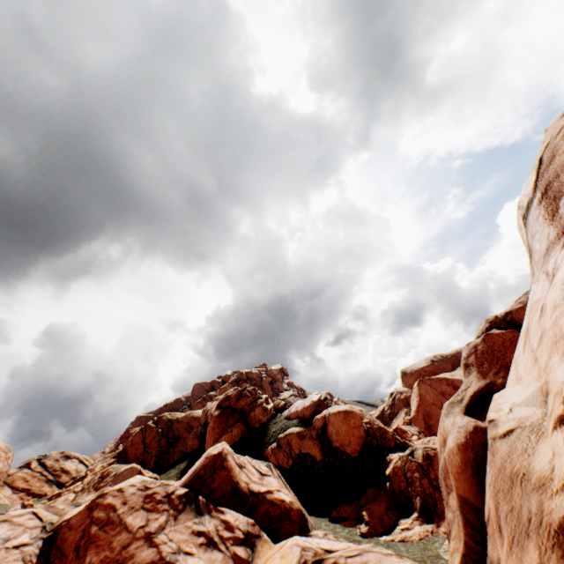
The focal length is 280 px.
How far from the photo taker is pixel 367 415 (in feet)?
130

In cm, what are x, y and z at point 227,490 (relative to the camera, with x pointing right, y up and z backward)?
(-280, -1077, -1457)

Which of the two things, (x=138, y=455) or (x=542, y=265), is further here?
(x=138, y=455)

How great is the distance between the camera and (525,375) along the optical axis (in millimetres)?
7516

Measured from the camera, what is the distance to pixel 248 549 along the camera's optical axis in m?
11.1

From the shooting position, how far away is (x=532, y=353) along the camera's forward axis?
712 centimetres

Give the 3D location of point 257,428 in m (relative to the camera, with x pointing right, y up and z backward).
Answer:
(-3.99, -24.18, -46.47)

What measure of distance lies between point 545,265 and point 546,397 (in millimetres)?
3778

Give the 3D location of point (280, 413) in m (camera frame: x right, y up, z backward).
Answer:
(-0.23, -22.48, -48.12)

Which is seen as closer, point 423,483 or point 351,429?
point 423,483

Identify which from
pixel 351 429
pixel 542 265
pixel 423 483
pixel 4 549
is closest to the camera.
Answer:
pixel 542 265

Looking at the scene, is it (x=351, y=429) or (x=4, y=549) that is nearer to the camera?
(x=4, y=549)

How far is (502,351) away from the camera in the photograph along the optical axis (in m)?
14.5

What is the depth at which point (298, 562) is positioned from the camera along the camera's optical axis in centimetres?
908

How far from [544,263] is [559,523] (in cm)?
634

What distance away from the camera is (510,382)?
29.5ft

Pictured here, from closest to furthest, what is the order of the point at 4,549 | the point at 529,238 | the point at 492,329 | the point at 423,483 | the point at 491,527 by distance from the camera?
1. the point at 491,527
2. the point at 529,238
3. the point at 4,549
4. the point at 492,329
5. the point at 423,483

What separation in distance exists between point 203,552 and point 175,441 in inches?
2301

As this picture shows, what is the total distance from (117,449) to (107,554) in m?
69.1

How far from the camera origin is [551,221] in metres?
7.77

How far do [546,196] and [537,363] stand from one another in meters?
4.93

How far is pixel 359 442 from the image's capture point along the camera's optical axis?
32.6 metres

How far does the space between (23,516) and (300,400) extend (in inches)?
1455
